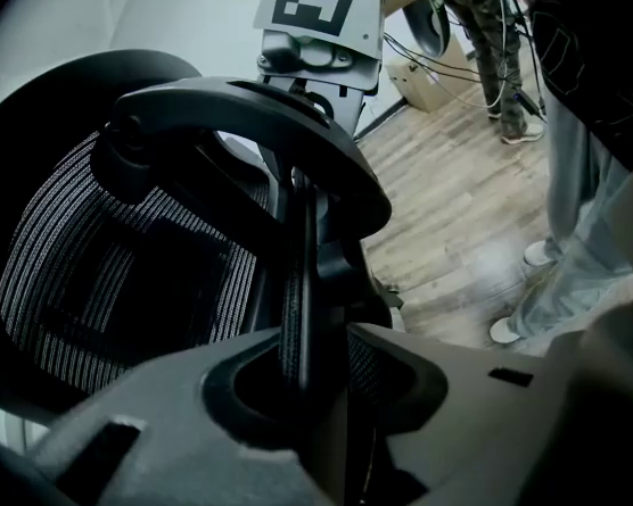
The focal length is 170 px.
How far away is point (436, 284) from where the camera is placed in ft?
2.61

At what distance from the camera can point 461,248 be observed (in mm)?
748

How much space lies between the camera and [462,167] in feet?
2.77

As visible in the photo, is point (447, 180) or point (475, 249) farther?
point (447, 180)

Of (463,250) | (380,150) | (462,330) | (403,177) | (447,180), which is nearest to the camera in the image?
(462,330)

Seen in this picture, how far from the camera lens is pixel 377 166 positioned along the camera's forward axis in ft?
4.95

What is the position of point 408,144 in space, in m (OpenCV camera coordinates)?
(0.837, -0.981, 1.283)

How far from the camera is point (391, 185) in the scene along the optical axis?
1.29m

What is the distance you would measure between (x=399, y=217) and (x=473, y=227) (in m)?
0.49

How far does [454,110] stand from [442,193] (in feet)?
3.09

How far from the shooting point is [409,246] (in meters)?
1.00

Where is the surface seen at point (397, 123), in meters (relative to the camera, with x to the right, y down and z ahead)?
(0.898, -1.427, 1.493)

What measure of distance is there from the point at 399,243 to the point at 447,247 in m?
0.31

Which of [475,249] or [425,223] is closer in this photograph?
[475,249]

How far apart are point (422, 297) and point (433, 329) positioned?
176 millimetres

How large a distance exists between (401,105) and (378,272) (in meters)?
1.99

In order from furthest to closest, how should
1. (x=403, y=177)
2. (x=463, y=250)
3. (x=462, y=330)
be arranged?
(x=403, y=177), (x=463, y=250), (x=462, y=330)

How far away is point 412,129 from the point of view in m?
1.30

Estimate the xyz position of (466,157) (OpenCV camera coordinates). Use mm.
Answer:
(1014, -635, 834)

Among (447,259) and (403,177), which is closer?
(447,259)

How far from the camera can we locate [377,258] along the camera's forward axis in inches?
45.40

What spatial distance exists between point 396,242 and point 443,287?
41.9cm

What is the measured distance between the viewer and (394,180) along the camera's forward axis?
128.1cm
